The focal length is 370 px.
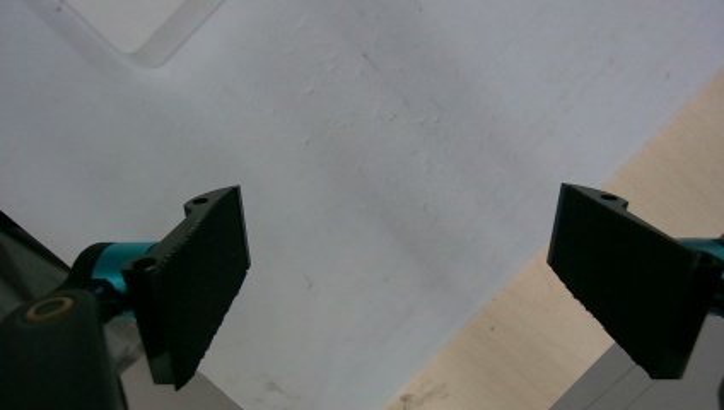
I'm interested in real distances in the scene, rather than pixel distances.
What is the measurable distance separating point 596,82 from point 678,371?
24.8cm

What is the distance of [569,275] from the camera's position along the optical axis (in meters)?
0.096

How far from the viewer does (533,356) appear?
28.2cm

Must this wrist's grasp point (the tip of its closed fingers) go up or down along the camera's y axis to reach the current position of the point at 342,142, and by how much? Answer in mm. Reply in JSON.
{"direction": "up", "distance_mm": 48}

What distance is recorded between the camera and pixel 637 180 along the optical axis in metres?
0.277

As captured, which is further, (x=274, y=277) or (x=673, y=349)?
(x=274, y=277)

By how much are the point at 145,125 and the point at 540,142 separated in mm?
266

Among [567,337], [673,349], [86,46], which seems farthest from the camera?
[567,337]

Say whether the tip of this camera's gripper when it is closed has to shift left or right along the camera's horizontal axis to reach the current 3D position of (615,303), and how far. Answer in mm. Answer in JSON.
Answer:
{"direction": "right", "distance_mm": 47}

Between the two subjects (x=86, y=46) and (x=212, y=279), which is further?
(x=86, y=46)

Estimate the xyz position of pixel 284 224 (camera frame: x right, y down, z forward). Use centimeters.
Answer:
(-5.2, 1.4, 25.0)

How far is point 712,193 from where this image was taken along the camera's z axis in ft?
0.930

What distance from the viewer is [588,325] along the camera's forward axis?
0.283 meters

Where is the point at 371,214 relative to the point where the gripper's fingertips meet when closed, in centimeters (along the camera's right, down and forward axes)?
(-0.2, 0.0, 14.3)

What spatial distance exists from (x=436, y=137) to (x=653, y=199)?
0.584ft

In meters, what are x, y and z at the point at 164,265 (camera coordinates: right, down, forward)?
(-0.035, 0.011, 0.065)

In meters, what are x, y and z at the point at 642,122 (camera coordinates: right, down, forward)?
(0.204, -0.060, 0.267)

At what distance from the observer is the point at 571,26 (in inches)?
10.08

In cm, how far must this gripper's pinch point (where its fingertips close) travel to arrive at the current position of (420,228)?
15.1

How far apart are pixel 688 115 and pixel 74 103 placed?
42.7cm

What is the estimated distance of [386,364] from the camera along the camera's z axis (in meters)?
0.265

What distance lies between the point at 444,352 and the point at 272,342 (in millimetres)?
126

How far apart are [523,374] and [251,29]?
1.032 ft

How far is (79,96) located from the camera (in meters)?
0.232

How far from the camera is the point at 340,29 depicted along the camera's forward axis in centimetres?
24.2

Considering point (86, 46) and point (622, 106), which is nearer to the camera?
point (86, 46)

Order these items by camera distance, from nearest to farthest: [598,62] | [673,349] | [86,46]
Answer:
[673,349]
[86,46]
[598,62]
